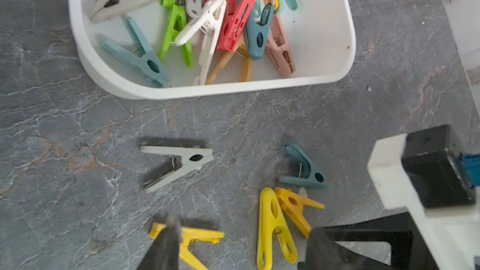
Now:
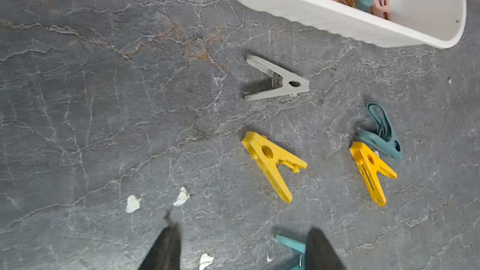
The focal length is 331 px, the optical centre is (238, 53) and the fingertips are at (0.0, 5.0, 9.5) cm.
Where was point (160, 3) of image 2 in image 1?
[32, 126]
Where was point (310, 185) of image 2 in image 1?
[235, 249]
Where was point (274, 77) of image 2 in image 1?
[173, 159]
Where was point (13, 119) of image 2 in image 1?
out of view
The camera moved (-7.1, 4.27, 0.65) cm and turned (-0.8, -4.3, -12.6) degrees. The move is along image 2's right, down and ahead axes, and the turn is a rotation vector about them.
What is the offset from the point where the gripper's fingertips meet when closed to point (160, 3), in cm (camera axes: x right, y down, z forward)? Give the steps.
In image 1: (32, 126)
Lens distortion: small
Without the rotation = (32, 126) rotated by (0.8, 4.3, 12.6) degrees = (55, 76)
Parallax in x = 55 - 160 = -105 px
Pixels from centre = 55 - 238 = -183 px
Depth = (focal length * move right - pixels from centre * move ahead) / parallax = (331 * (-7.1) - (-183) * 0.65) / (-105) = (-2350.1 - (-118.95)) / (-105) = -2231.15 / (-105) = 21.2 cm
Right of the camera ≈ -5.0 cm
Down from the camera ≈ -3.0 cm
From the fingertips = (right, down, depth) - fingertips = (-5.0, -3.0, 21.2) - (0.0, 5.0, 9.5) = (-5.0, -8.0, 11.7) cm
Between the fingers? no
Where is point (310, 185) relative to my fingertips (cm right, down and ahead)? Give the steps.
In image 1: (235, 249)
Lens distortion: small
Without the rotation = (235, 249) rotated by (0.8, 4.3, 12.6) degrees = (218, 240)
Parallax in x = 218 - 310 = -92 px
Pixels from centre = 218 - 238 = -20 px
Depth = (focal length * move right - pixels from centre * move ahead) / parallax = (331 * (-7.1) - (-20) * 0.65) / (-92) = (-2350.1 - (-13)) / (-92) = -2337.1 / (-92) = 25.4 cm
Right of the camera ≈ 5.5 cm
Down from the camera ≈ 9.5 cm
From the fingertips = (right, down, depth) - fingertips = (5.5, 9.5, 25.4) - (0.0, 5.0, 9.5) = (5.5, 4.5, 15.9) cm
Between the fingers? no
